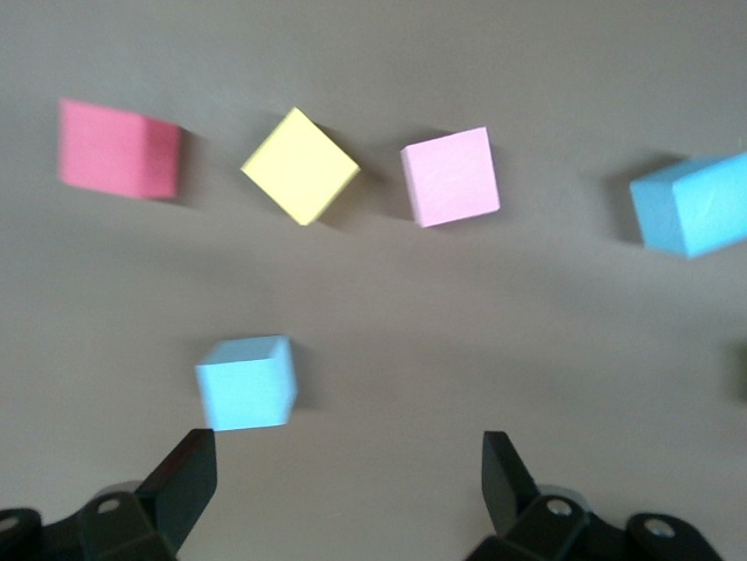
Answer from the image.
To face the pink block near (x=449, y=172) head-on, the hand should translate 6cm to the right and 13cm up.
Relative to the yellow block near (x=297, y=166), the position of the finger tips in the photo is lower.
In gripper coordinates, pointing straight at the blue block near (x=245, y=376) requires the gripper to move down.
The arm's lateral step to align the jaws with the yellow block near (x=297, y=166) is 5cm to the left.
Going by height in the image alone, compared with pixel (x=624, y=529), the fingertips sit higher.
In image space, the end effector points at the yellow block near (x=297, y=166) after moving up.
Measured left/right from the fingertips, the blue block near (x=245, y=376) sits 10cm to the left.
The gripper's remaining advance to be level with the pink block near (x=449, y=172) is 18cm.
